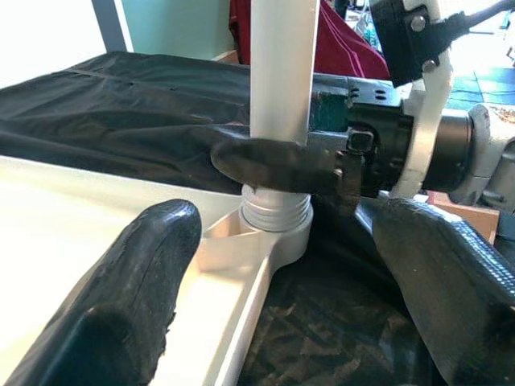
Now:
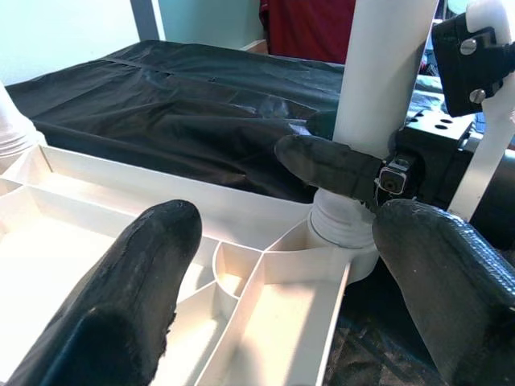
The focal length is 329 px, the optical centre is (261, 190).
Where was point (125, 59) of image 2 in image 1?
[89, 70]
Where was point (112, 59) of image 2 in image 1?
[75, 71]
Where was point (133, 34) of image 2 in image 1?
[100, 46]
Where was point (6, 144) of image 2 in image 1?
out of view
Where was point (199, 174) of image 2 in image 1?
[150, 174]
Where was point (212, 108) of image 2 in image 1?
[168, 114]
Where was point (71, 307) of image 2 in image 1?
on the gripper
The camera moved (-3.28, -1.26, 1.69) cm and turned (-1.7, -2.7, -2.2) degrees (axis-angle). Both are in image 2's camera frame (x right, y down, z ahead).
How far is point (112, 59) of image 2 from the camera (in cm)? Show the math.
Same point in image 1: (75, 71)
Lens distortion: small
Corrected for the turn = (75, 71) rotated by (1.7, 2.7, 2.2) degrees = (98, 56)
Disparity in x = 98 - 112 = -14 px
Pixels from centre = 98 - 261 = -163 px
Depth = (focal length * move right - pixels from centre * move ahead) / disparity = (329 * (-3.28) - (-163) * 1.69) / (-14) = (-1079.12 - (-275.47)) / (-14) = -803.65 / (-14) = 57.4 cm
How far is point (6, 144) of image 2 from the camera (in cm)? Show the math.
Same point in image 1: out of view, so can't triangulate
Depth ~ 26.3 cm
